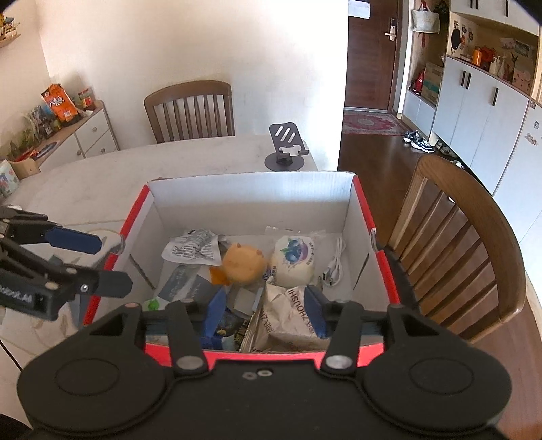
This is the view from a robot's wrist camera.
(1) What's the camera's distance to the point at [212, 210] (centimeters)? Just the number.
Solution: 27.8
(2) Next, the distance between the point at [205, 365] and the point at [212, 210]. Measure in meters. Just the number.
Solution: 0.240
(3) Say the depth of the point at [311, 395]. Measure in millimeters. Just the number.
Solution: 42
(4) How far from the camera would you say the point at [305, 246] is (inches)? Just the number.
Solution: 10.3
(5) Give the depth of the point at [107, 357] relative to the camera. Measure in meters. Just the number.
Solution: 0.045
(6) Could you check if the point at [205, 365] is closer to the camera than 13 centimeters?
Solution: yes
